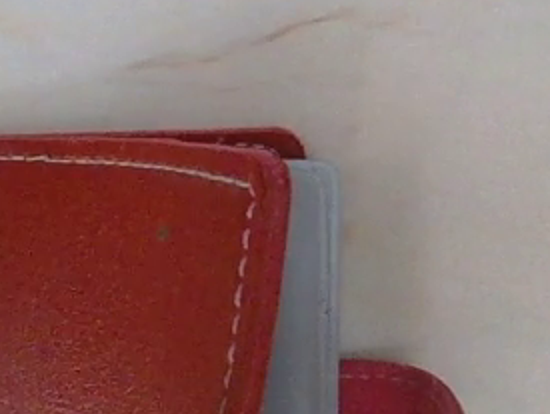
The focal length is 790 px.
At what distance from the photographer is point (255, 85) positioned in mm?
129

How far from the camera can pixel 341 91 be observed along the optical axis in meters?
0.129

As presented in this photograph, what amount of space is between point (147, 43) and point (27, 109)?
23mm

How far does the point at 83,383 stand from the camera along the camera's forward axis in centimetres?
10.9

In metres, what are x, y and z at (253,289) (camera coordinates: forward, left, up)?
(0.095, 0.003, -0.010)

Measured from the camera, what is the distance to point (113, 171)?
106mm

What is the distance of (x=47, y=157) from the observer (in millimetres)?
112

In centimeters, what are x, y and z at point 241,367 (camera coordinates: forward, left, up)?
(9.5, 0.4, -2.0)

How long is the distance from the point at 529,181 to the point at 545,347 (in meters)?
0.029

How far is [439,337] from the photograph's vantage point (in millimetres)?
138

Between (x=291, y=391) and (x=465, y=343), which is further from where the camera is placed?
(x=465, y=343)

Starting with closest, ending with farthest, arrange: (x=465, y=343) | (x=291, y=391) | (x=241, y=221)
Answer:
(x=241, y=221) → (x=291, y=391) → (x=465, y=343)

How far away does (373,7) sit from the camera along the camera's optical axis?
0.127 metres

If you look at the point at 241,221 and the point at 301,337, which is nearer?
the point at 241,221

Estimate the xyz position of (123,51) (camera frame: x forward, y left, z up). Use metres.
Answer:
(0.128, 0.025, 0.025)

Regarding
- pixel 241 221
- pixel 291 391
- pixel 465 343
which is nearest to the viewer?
pixel 241 221

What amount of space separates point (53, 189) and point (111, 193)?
1.0cm

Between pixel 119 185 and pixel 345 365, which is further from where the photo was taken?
pixel 345 365

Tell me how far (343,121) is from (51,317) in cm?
5.6

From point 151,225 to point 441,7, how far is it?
59 millimetres

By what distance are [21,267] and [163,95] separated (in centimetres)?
3.7

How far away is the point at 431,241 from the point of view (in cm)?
13.4

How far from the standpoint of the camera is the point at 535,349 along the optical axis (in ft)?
0.453
